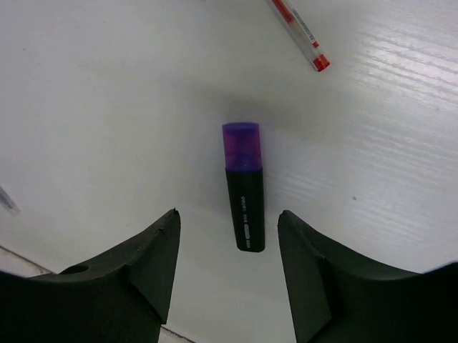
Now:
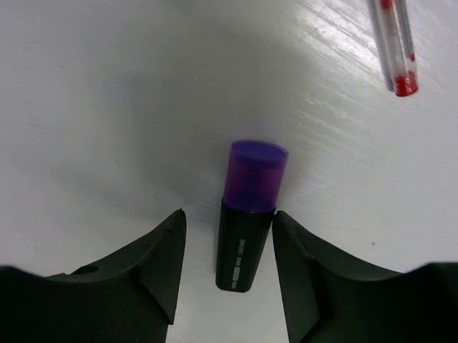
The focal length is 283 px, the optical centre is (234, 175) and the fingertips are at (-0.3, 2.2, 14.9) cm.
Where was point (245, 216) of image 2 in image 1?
[242, 176]
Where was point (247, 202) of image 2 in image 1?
[241, 165]
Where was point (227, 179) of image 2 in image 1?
[225, 150]
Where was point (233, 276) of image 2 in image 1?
[245, 235]
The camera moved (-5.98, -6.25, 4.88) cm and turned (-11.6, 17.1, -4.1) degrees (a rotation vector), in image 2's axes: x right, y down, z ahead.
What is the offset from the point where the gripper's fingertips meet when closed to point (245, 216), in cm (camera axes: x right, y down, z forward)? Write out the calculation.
Same point in image 1: (242, 176)
Lens distortion: small
Corrected for the turn = (242, 176) rotated by (11.6, -17.1, 4.1) degrees = (157, 114)
Disparity in y = 114 - 216 = -102 px
Pixels from centre = 114 - 175 = -61 px
Depth = (focal length * move down - pixels from centre * move ahead) / disparity = (283 * (-6.25) - (-61) * 4.88) / (-102) = (-1768.75 - (-297.68)) / (-102) = -1471.07 / (-102) = 14.4 cm
Right of the camera = (x - centre x) * depth / focal length = (245 - 234) * 14.4 / 283 = 0.6 cm
Down from the camera = (y - centre y) * depth / focal length = (216 - 175) * 14.4 / 283 = 2.1 cm
Offset = (right, down, depth) - fingertips = (0.6, 2.1, 14.4) - (-0.3, 2.2, 14.9) = (0.9, -0.1, -0.5) cm
Between the fingers? yes
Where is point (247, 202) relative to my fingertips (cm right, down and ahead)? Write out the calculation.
Same point in image 1: (241, 165)
Lens distortion: small
Corrected for the turn = (241, 165) rotated by (11.6, -17.1, 4.1) degrees = (156, 102)
Disparity in y = 102 - 202 = -100 px
Pixels from centre = 102 - 175 = -73 px
Depth = (focal length * move down - pixels from centre * move ahead) / disparity = (283 * (-6.25) - (-73) * 4.88) / (-100) = (-1768.75 - (-356.24)) / (-100) = -1412.51 / (-100) = 14.1 cm
Right of the camera = (x - centre x) * depth / focal length = (247 - 234) * 14.1 / 283 = 0.6 cm
Down from the camera = (y - centre y) * depth / focal length = (202 - 175) * 14.1 / 283 = 1.3 cm
Offset = (right, down, depth) - fingertips = (0.6, 1.3, 14.1) - (-0.3, 2.2, 14.9) = (0.9, -0.9, -0.8) cm
Between the fingers? maybe
